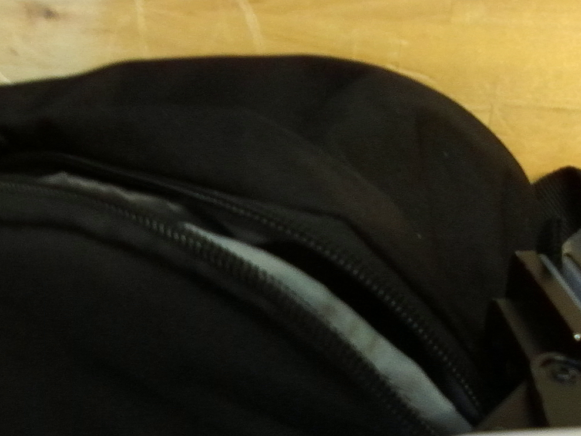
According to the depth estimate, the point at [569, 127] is 9.1 inches from the camera.
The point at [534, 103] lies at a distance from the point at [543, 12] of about 1.2 inches.
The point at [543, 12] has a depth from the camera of 8.8 inches.
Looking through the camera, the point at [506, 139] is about 9.4 inches away.
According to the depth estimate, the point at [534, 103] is 9.1 inches from the camera.
